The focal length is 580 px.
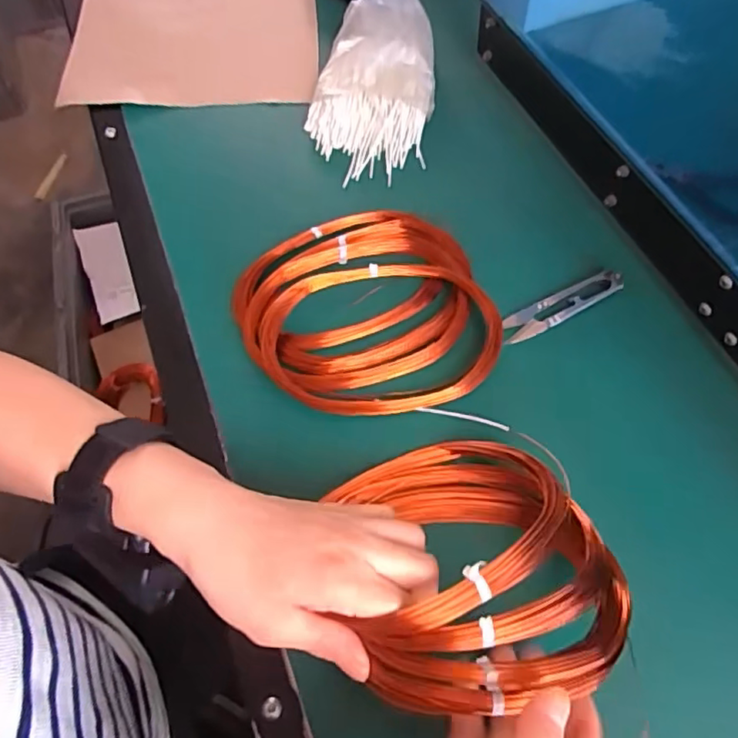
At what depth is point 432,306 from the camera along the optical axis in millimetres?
425

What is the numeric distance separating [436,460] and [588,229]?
0.737 feet

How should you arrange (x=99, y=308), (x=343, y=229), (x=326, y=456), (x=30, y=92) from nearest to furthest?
1. (x=326, y=456)
2. (x=343, y=229)
3. (x=99, y=308)
4. (x=30, y=92)

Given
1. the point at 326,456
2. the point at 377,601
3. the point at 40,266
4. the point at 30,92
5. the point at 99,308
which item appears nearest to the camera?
the point at 377,601

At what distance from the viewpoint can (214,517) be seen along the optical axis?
27.3 cm

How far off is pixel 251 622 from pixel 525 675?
12.7cm

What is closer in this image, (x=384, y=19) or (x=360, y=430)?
(x=360, y=430)

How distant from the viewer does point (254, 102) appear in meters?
0.55

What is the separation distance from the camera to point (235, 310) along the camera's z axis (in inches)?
16.71

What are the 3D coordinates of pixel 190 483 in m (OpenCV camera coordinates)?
(-0.089, 0.057, 0.288)

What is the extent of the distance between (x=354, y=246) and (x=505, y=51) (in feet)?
0.82

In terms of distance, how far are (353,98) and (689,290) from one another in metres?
0.33

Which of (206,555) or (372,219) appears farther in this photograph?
(372,219)

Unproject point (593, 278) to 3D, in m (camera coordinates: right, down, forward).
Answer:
(0.168, -0.068, 0.432)

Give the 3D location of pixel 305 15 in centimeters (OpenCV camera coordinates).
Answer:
(-6.9, -38.5, 62.9)

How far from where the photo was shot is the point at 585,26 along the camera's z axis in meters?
0.58

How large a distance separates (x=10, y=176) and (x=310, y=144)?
5.145ft

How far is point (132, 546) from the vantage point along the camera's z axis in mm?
313

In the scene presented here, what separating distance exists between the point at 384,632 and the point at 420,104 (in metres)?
0.44

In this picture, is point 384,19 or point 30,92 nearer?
point 384,19

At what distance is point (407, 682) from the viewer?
0.27m

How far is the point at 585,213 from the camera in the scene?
1.488ft

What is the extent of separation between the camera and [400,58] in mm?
534
